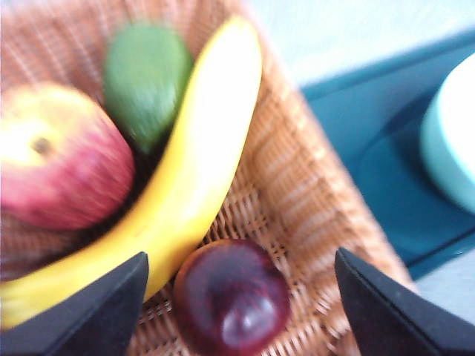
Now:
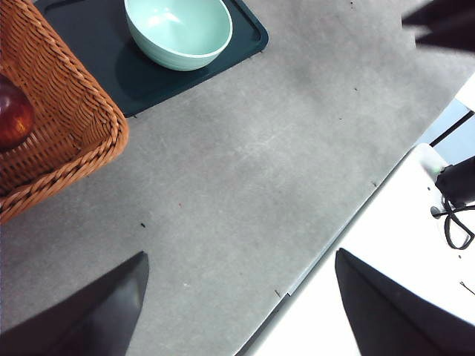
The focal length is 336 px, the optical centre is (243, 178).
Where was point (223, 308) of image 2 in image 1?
out of view
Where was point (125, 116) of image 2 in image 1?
hidden
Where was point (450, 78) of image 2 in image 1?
out of view
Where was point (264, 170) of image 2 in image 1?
out of view
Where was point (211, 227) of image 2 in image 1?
out of view
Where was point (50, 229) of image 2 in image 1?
out of view
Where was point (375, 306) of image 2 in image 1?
on the gripper
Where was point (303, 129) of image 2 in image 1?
out of view
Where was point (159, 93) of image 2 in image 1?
[448, 250]
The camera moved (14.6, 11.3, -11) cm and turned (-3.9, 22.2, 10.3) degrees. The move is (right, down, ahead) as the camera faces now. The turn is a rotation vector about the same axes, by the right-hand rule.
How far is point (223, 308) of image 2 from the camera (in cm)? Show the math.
Match in image 1: out of view, so can't triangulate
Estimated depth ≈ 33.6 cm
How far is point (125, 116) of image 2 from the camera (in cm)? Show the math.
Match in image 1: hidden, so can't triangulate
Estimated depth ≈ 36.5 cm
